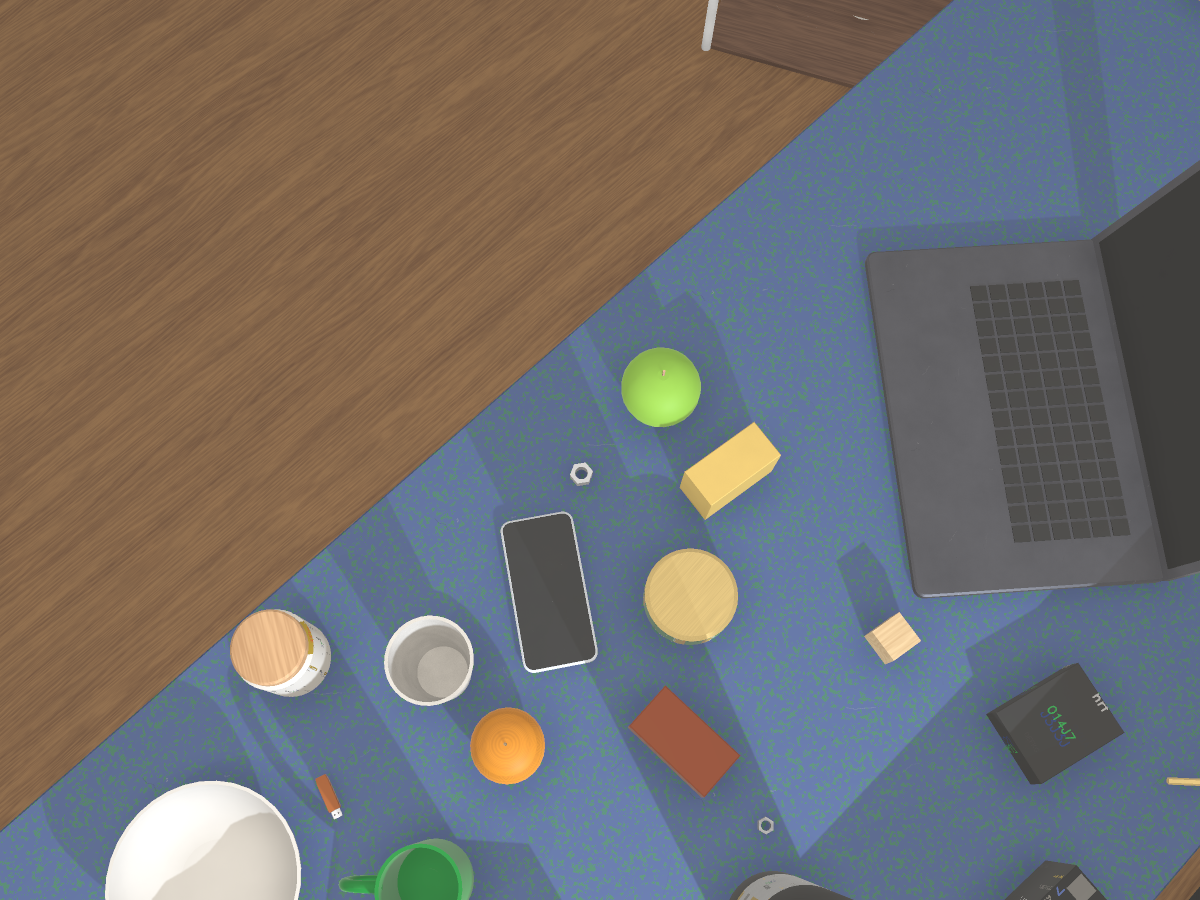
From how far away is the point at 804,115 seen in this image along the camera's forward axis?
209.0 cm

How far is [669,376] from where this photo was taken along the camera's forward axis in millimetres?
1068

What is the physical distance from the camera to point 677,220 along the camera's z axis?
2027 millimetres

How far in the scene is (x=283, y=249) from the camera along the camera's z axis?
2000 millimetres

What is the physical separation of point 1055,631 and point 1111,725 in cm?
9.6

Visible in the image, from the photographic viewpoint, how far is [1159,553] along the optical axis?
1085 mm

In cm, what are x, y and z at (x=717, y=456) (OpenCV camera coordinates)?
(10.8, 0.6, 105.9)

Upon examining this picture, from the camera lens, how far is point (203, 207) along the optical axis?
6.629 feet

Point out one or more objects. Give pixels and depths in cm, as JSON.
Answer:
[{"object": "box", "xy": [1055, 724], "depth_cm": 102.5}, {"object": "nut", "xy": [581, 467], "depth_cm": 110.7}]

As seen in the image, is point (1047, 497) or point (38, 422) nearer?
point (1047, 497)

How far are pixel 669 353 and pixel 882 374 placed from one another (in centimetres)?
22.1

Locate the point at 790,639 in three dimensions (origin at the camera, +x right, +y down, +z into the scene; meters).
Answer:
(0.177, 0.176, 1.071)

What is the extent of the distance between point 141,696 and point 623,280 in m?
1.03

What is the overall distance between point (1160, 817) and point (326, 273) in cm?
150.3

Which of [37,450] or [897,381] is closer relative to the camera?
[897,381]

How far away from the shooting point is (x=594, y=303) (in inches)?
77.95

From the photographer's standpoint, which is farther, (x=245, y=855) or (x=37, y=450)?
(x=37, y=450)

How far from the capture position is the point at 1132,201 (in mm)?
1205
